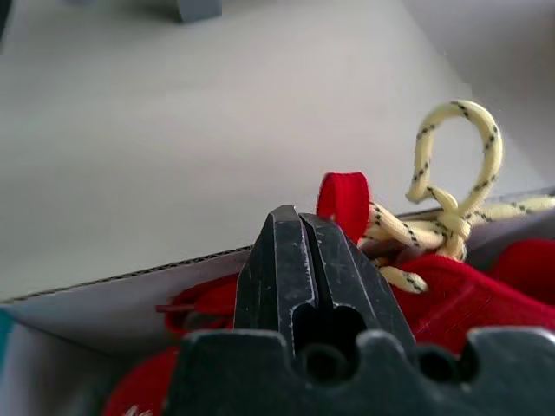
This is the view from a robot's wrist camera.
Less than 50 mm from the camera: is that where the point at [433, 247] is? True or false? False.
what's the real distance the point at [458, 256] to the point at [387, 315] Estimated: 57 mm.
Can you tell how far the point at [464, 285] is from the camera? 102 mm or so.
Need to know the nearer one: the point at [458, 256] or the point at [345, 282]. Looks like the point at [345, 282].
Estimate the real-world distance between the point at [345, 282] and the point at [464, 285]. Around 58 mm, point to point.
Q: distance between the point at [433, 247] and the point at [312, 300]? roughly 63 mm
